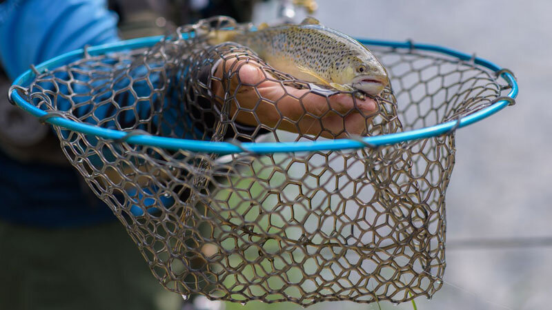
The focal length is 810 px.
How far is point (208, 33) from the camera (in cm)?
90.6
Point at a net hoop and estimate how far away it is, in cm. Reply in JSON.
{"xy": [257, 146], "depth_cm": 64.3}
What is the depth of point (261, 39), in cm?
82.2
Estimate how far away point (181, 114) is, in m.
0.895
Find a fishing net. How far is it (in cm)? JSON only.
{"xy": [266, 193], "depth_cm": 76.9}
